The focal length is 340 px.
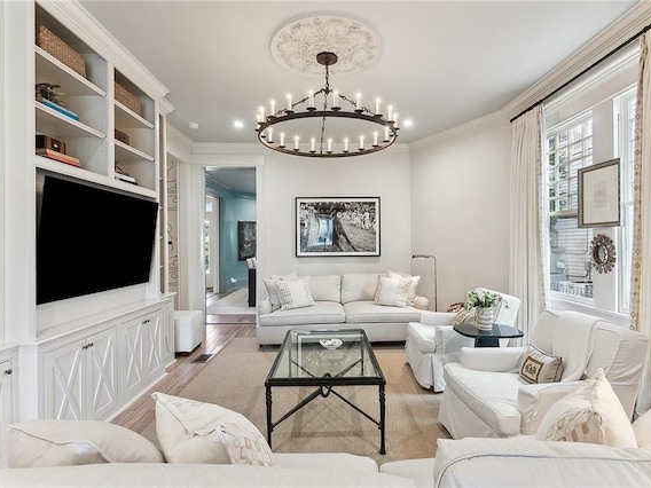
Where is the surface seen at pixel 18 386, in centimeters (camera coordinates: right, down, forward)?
(-182, 85, 207)

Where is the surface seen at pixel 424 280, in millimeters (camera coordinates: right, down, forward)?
(1596, 581, 5382)

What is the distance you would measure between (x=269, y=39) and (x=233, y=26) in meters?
0.29

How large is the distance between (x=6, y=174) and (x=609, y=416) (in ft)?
10.2

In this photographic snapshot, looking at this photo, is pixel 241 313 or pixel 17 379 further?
pixel 241 313

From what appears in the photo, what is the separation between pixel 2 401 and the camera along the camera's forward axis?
77.5 inches

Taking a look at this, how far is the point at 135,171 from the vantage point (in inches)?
136

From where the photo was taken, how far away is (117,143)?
292 centimetres

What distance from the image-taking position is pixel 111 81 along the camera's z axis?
2.81 metres

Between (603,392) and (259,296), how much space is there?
4.93 meters

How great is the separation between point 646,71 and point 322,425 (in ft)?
11.1

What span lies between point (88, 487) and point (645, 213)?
3139mm

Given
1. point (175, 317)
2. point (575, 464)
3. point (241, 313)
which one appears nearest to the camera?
point (575, 464)

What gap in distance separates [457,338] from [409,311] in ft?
4.69

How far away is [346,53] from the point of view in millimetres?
2791

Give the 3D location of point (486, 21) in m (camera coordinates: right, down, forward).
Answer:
(1.17, -1.61, 2.41)

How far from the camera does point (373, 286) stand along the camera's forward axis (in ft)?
17.3

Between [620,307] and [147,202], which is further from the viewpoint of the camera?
[147,202]

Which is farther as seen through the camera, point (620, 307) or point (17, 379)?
point (620, 307)

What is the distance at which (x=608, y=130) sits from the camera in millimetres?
2755

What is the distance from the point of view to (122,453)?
0.93 m

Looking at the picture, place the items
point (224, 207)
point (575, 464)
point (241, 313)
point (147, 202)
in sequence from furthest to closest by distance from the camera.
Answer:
point (224, 207)
point (241, 313)
point (147, 202)
point (575, 464)

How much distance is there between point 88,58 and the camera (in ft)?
9.12
